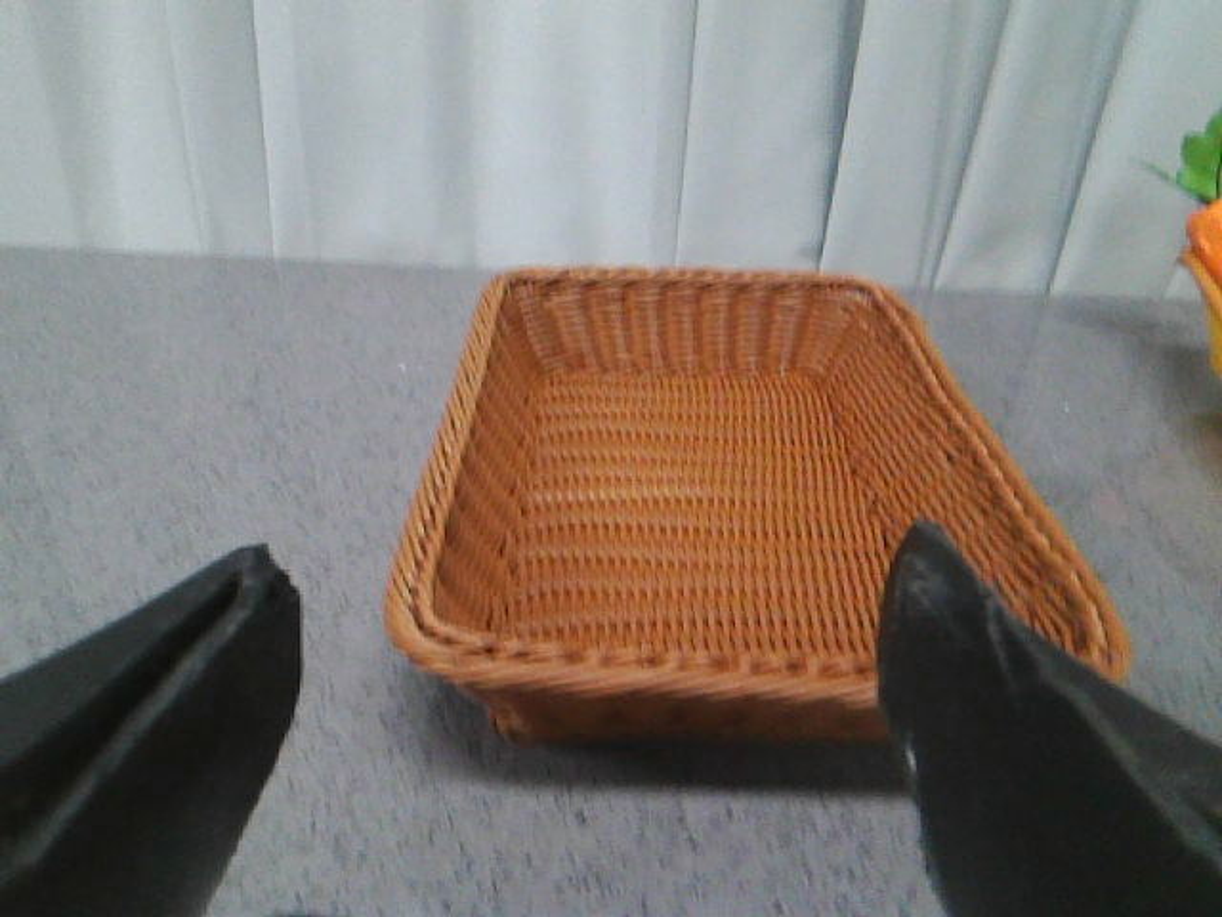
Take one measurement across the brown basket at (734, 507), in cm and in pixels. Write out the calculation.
Actual size ≈ 24.4 cm
Edge pixels: (413, 506), (1045, 506)
Size in pixels = 1045 - 413 = 632 px
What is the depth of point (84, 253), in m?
0.731
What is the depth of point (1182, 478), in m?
0.519
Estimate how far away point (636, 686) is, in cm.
27.7
